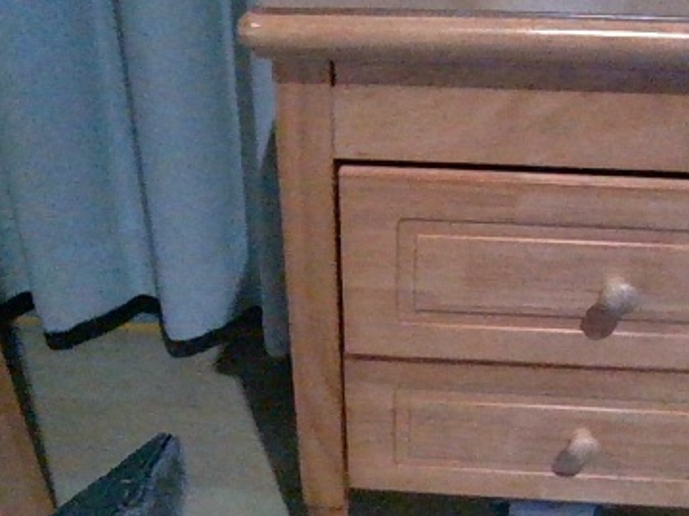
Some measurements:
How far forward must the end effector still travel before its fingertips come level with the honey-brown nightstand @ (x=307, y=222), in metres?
Approximately 0.352 m.
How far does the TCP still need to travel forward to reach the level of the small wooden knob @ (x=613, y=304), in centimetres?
34.3 cm.
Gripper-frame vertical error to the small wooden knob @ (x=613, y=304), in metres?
The up/down move of the end effector in its own frame that lines it up with the small wooden knob @ (x=613, y=304) is 0.170 m down.
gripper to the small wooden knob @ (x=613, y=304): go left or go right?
Right, that's it.
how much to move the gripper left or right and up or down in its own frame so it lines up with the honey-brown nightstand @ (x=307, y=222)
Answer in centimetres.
Move the gripper 7.5 cm to the left and 11.8 cm down.
